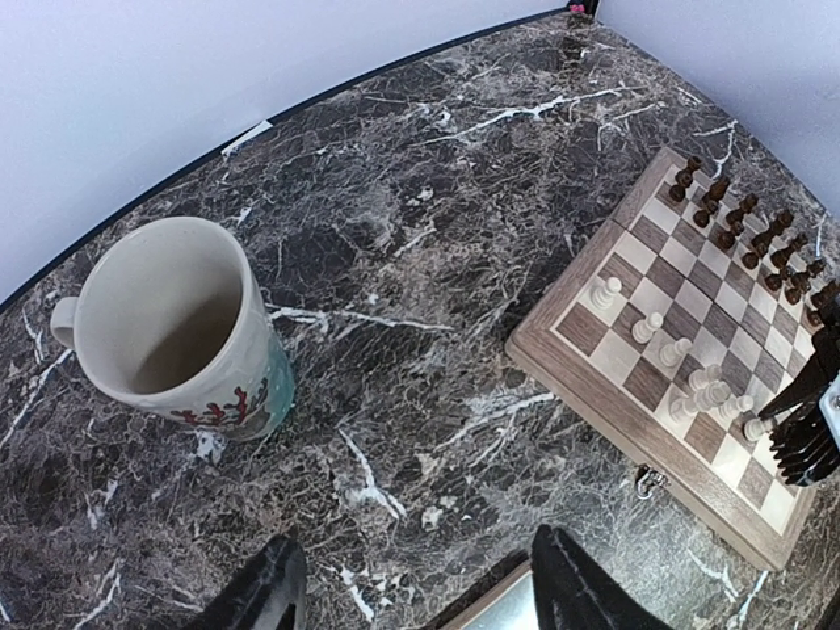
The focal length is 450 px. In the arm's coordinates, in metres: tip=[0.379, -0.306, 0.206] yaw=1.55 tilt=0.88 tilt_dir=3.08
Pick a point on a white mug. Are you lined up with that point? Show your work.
White mug: pixel (167, 328)
Spot straight below the gripper: (405, 537)
Error right in the picture ~ -0.141 m
Error up in the picture ~ 0.111 m
Picture right, in the arm's axes = (cos(yaw), sin(yaw)) = (cos(1.55), sin(1.55)) = (0.021, 1.000)
Picture up, in the arm's axes = (-sin(yaw), cos(yaw)) = (-1.000, 0.021)
Move = error right * picture right + error up * picture up = -0.141 * (0.021, 1.000) + 0.111 * (-1.000, 0.021) = (-0.114, -0.139) m
Target = tip + move = (0.379, -0.306) + (-0.114, -0.139) = (0.265, -0.445) m
Length of the move = sqrt((-0.114)**2 + (-0.139)**2) = 0.180 m
Lined up (within 0.02 m)? 0.180 >= 0.02, so no
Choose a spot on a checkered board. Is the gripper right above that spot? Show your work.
Checkered board: pixel (742, 327)
Spot straight below the gripper: (405, 537)
Error right in the picture ~ 0.276 m
Error up in the picture ~ 0.131 m
Picture right, in the arm's axes = (cos(yaw), sin(yaw)) = (cos(1.55), sin(1.55)) = (0.021, 1.000)
Picture up, in the arm's axes = (-sin(yaw), cos(yaw)) = (-1.000, 0.021)
Move = error right * picture right + error up * picture up = 0.276 * (0.021, 1.000) + 0.131 * (-1.000, 0.021) = (-0.125, 0.279) m
Target = tip + move = (0.379, -0.306) + (-0.125, 0.279) = (0.254, -0.027) m
Length of the move = sqrt((-0.125)**2 + 0.279**2) = 0.306 m
Lined up (within 0.02 m)? 0.306 >= 0.02, so no
